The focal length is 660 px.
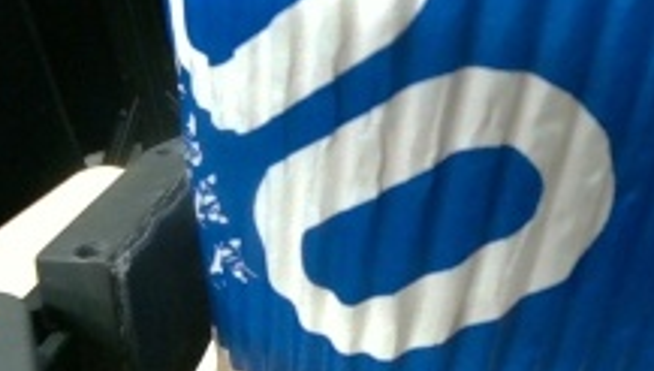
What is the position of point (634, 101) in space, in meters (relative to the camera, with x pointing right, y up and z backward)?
(0.023, 0.006, -0.046)

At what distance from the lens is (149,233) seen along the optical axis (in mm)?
75

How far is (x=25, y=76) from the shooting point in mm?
1295

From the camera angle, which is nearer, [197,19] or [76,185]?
[197,19]

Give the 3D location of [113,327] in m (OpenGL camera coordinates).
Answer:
(-0.021, -0.014, -0.072)

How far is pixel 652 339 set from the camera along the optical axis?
5.7 cm

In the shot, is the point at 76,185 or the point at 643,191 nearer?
the point at 643,191

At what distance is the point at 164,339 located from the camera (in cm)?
7.9

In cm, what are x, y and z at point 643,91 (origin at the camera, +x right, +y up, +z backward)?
(2.3, 0.7, -4.6)

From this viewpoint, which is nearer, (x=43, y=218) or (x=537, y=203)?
(x=537, y=203)

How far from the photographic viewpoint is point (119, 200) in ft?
0.27

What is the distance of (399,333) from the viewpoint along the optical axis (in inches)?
2.27

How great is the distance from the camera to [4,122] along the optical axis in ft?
4.20

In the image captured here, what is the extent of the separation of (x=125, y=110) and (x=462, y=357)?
1539mm

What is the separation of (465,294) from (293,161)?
0.02m

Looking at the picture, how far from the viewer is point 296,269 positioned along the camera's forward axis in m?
0.06

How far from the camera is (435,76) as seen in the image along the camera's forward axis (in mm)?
46

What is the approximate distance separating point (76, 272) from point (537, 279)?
0.04m

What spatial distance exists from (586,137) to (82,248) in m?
0.05

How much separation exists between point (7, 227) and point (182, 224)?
1.805 feet
